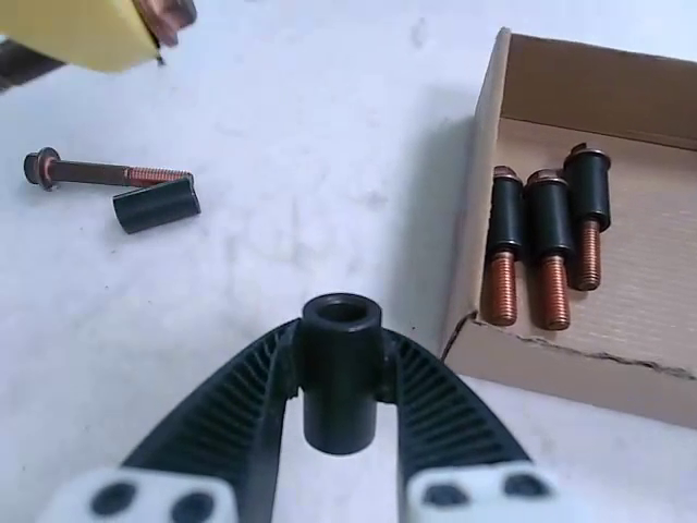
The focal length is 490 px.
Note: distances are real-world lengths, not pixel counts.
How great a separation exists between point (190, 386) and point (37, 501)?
6.0 cm

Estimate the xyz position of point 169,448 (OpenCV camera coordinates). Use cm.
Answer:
(-3.3, 3.2, 8.5)

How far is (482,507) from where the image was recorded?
7.3 cm

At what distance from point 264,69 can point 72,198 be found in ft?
0.418

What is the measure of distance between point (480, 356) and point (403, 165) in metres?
0.115

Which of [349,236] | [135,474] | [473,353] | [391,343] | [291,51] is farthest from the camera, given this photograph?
[291,51]

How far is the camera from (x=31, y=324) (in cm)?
20.1

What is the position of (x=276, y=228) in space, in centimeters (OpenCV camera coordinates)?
(-3.9, -1.6, 22.8)

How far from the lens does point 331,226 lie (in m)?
0.229

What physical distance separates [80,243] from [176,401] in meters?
0.092

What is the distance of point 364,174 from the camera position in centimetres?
24.7

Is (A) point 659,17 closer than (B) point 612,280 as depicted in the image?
No

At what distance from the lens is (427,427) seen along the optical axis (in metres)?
0.093

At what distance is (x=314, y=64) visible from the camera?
0.956 ft

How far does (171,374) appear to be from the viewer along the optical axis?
0.190 m

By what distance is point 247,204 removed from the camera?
9.28 inches

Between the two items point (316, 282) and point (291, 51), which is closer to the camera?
point (316, 282)

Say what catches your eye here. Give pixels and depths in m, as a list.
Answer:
- sleeve (339,375): 0.118 m
